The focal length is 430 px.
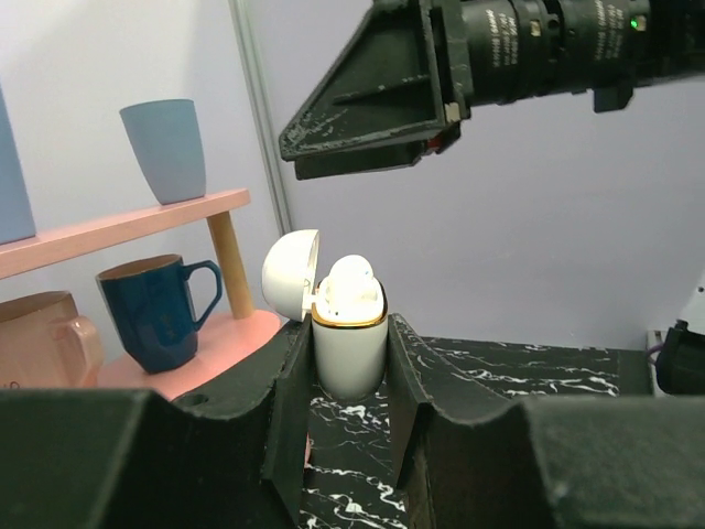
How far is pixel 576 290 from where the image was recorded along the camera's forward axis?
2.495 ft

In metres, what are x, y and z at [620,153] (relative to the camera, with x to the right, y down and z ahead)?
(0.419, -0.181, 0.669)

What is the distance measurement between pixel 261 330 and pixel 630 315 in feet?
2.05

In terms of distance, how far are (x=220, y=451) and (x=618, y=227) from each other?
31.39 inches

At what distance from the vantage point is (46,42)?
2.018 ft

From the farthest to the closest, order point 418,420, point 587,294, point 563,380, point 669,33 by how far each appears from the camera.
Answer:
point 587,294 → point 563,380 → point 669,33 → point 418,420

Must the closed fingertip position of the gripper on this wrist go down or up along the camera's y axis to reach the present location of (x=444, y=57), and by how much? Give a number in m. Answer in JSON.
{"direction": "up", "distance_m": 0.123}

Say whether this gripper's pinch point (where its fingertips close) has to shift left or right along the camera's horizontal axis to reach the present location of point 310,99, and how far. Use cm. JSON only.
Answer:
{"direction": "left", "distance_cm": 1.9}

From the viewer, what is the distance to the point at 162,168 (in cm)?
46.2

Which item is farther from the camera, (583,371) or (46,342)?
(583,371)

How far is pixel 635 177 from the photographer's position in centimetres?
66.9

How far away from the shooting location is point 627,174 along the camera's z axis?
672 millimetres

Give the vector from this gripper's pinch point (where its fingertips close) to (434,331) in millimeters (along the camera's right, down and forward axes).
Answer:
(175, 115, 775)

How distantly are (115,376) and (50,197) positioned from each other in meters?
0.33

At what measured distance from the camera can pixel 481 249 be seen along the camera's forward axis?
0.82 metres

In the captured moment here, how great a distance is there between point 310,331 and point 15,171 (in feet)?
1.15

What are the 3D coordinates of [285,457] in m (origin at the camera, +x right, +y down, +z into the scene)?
(-0.013, 0.035, 0.080)

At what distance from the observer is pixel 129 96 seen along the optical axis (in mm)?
718

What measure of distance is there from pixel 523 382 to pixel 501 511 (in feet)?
2.21

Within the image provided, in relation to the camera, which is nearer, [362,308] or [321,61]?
[362,308]

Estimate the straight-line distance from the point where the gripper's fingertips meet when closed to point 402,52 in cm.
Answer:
13.5

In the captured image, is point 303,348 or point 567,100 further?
point 567,100

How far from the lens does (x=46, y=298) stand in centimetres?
36.5

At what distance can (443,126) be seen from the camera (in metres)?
0.20

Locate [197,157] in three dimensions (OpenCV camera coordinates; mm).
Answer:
(-176, -126, 482)

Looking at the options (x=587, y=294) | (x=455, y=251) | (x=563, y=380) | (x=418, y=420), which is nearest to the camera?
(x=418, y=420)

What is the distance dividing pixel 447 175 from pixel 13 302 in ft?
2.23
